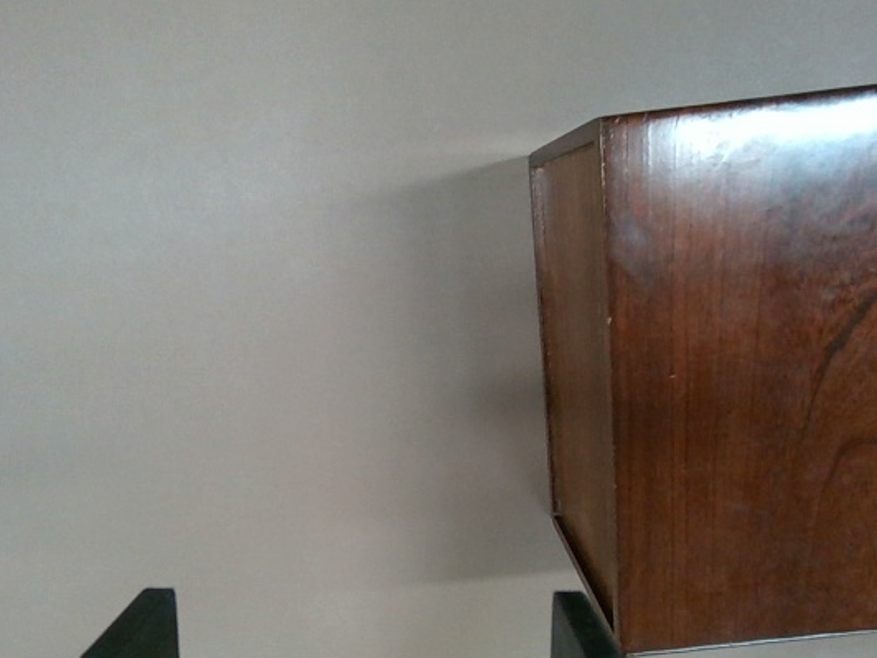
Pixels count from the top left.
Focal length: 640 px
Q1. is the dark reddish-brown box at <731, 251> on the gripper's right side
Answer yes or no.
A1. Yes.

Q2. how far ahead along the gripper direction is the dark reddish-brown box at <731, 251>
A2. Roughly 21.3 centimetres.

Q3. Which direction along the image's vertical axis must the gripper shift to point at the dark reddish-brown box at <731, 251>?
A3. Up.

